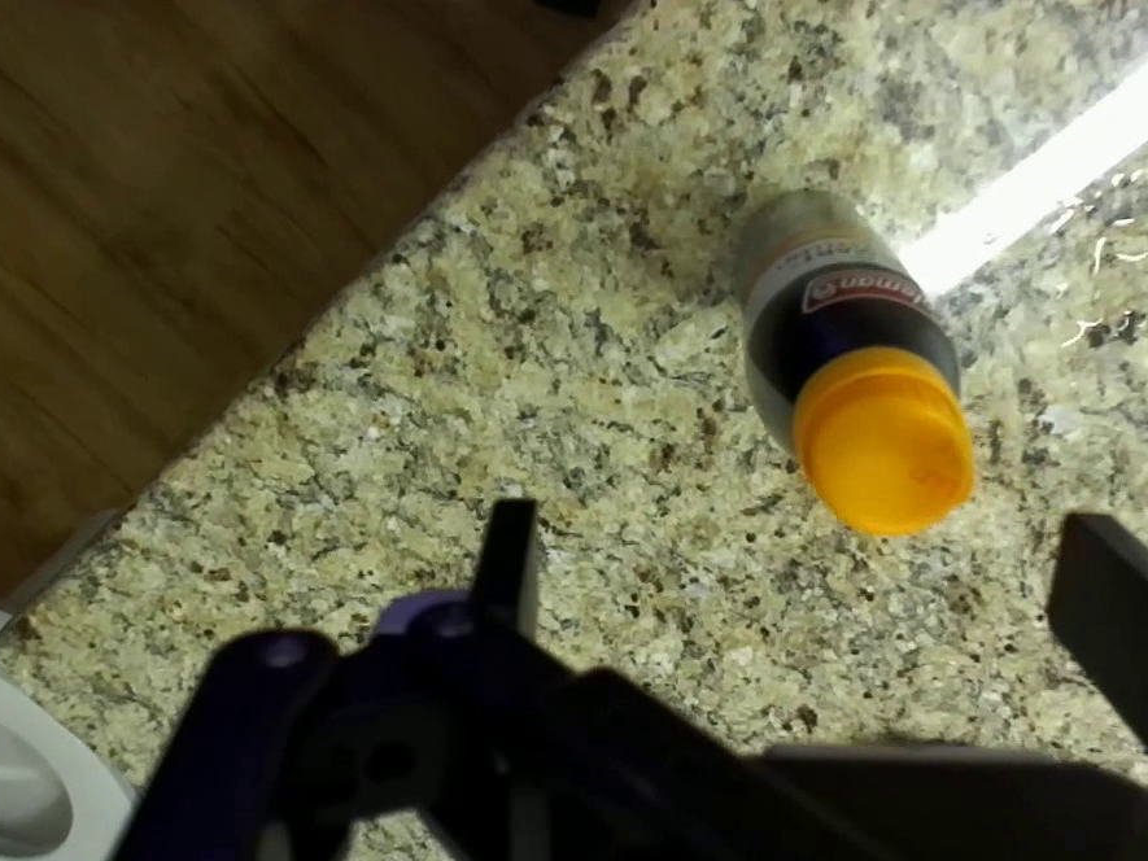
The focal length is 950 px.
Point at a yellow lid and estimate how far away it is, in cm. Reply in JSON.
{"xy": [880, 433], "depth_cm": 20.4}
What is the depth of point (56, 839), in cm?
113.4
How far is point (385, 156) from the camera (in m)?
1.225
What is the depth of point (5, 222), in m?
1.297
